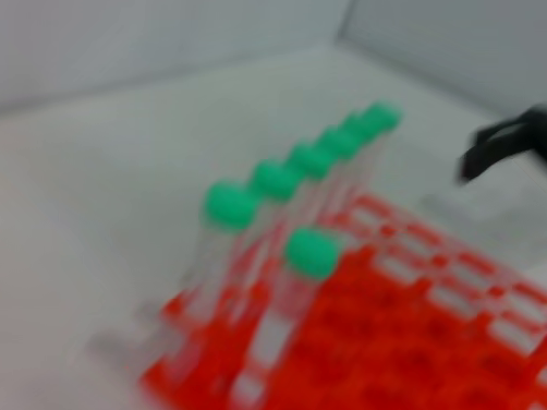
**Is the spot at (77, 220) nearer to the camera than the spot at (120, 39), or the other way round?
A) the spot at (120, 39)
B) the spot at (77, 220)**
B) the spot at (77, 220)

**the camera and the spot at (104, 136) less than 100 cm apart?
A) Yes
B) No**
A) Yes

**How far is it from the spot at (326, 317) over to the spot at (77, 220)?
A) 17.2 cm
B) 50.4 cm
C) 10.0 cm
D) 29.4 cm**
A) 17.2 cm

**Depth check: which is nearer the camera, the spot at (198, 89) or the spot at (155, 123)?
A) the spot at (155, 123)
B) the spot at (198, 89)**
A) the spot at (155, 123)

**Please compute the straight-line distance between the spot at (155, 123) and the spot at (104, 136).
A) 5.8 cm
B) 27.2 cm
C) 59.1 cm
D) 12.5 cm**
A) 5.8 cm

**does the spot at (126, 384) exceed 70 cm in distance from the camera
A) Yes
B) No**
B) No

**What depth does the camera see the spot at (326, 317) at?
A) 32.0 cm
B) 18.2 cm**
A) 32.0 cm

